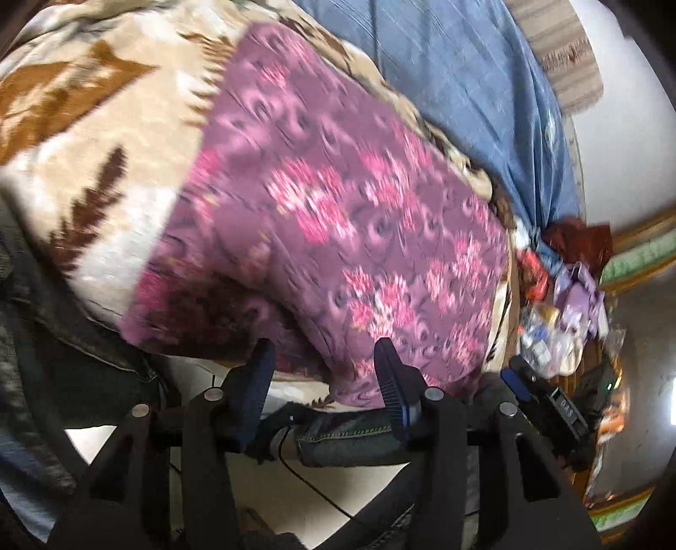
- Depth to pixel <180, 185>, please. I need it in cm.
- 13.7 cm
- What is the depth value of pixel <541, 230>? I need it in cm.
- 71.5 cm
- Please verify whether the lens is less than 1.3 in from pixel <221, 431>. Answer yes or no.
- No
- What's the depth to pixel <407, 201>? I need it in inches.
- 8.9 in
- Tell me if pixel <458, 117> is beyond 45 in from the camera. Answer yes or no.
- No
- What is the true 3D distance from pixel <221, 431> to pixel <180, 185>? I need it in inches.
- 5.5 in
